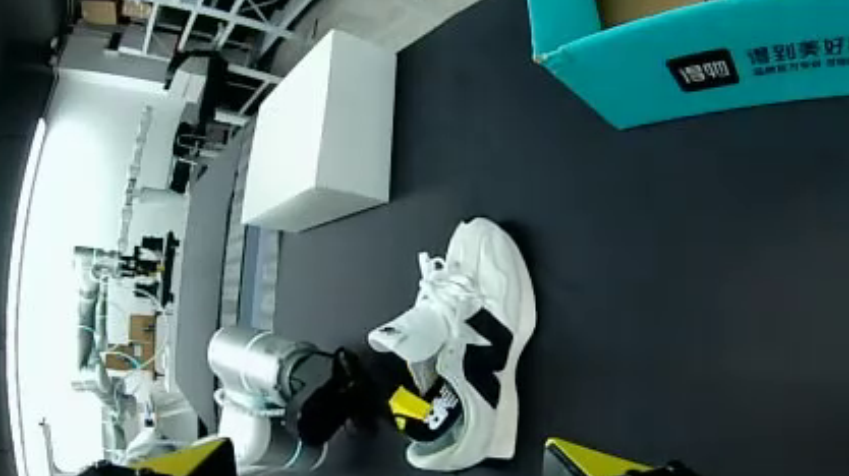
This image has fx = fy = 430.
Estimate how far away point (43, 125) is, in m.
3.341
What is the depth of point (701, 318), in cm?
30.9
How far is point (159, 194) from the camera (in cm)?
349.9
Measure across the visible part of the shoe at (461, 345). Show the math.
Actual size ≈ 24.2 cm
Edge pixels: (432, 257), (498, 458)
Size in the image = sqrt((498 - 432)^2 + (458 - 257)^2) = 212 px
